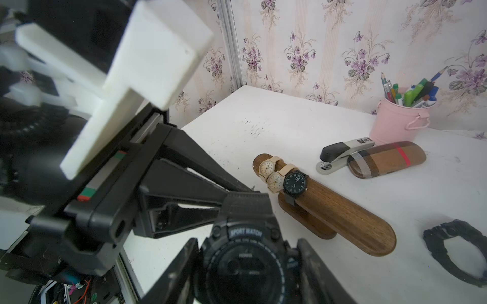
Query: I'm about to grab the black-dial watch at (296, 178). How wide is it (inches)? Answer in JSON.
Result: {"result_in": 1.6}
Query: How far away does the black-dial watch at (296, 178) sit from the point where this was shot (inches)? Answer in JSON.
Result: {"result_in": 12.2}
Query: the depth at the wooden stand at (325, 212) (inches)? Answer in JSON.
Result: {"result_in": 10.7}
